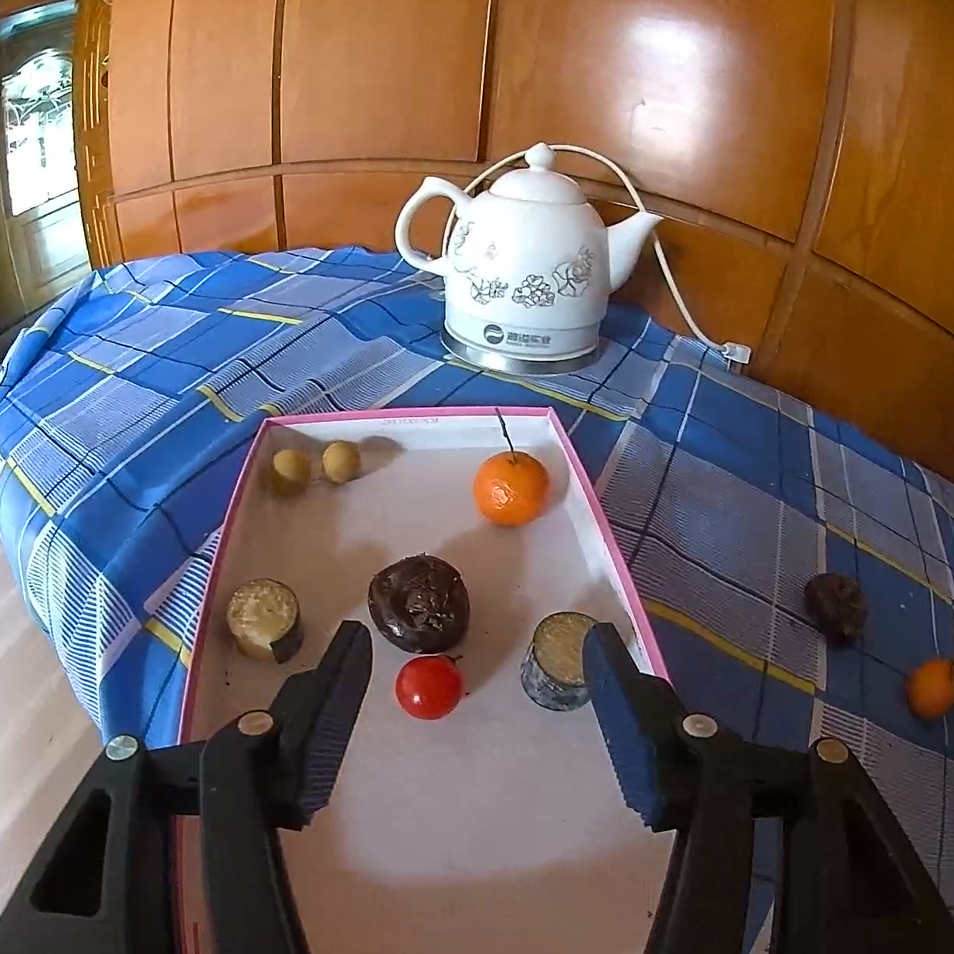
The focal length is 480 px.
Prompt: Which has less clearance from the photo's top edge, the white floral kettle or the dark wrinkled fruit @ x=419, y=603?
Response: the white floral kettle

Prompt: Suppose a depth sensor read the dark wrinkled fruit @ x=419, y=603 as exactly as far away as the white floral kettle, and the reading for the white floral kettle was accurate. Was the reading for the dark wrinkled fruit @ x=419, y=603 too low or too high?
Response: too high

Prompt: In a depth visualization where nearer surfaces are drawn brighter, which would appear darker, the white floral kettle or the small red fruit @ x=429, y=688?
Response: the white floral kettle

